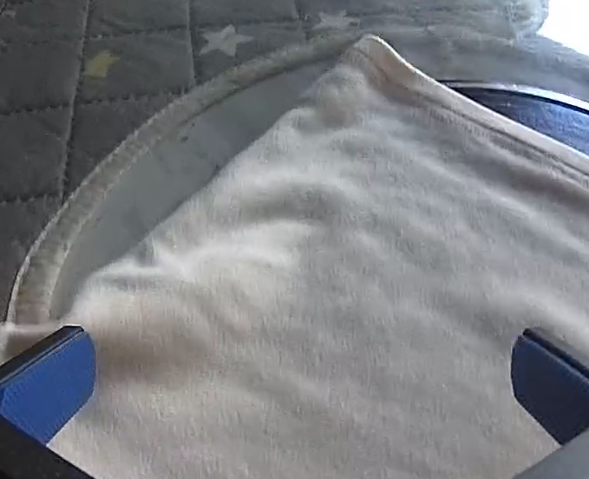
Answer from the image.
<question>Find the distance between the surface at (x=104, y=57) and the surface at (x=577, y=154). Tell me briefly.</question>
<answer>Roughly 21.5 centimetres.</answer>
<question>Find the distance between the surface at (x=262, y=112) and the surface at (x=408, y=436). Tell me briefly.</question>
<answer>Roughly 15.0 centimetres.</answer>
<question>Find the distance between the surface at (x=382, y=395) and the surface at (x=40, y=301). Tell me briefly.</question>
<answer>Roughly 10.8 centimetres.</answer>
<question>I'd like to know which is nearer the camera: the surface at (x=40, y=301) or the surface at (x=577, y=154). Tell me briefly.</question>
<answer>I'd say the surface at (x=40, y=301).</answer>
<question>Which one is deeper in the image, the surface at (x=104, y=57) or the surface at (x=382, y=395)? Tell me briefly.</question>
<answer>Probably the surface at (x=104, y=57).</answer>
